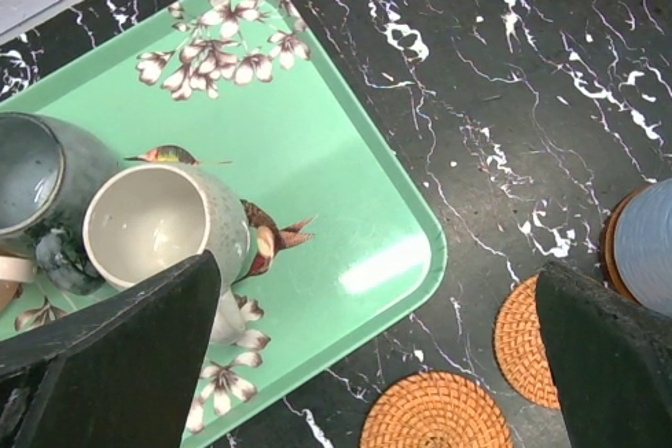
With the photo rotated by one half turn, is the grey-teal cup near (28, 172) to the left or right of the white cup near (160, 213)?
=> Right.
Rotating the image by a half turn, which half holds the white cup near (160, 213), left or right?
=> Right.
To remove the part of the green floral tray near (220, 83) from the shot by discarding one half, left or right, which half goes?
=> Left.
